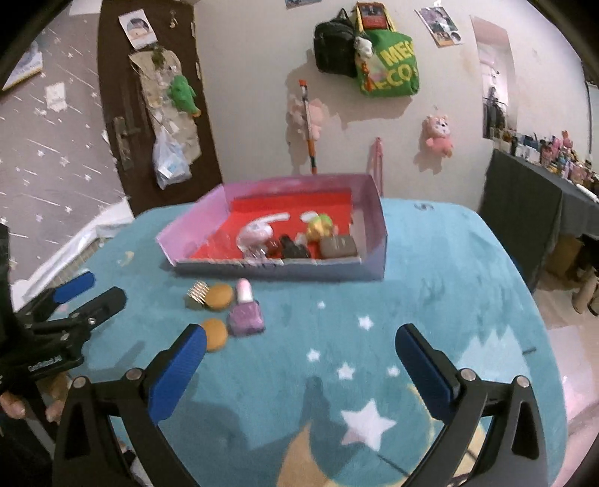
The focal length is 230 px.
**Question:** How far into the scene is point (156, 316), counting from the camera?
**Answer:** Approximately 26.2 centimetres.

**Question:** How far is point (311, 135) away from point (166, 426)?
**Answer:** Close to 127.7 centimetres.

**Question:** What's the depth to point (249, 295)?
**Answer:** Approximately 26.1 centimetres.

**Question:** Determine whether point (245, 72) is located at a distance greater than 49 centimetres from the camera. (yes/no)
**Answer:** Yes

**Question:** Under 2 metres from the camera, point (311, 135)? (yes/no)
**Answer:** Yes

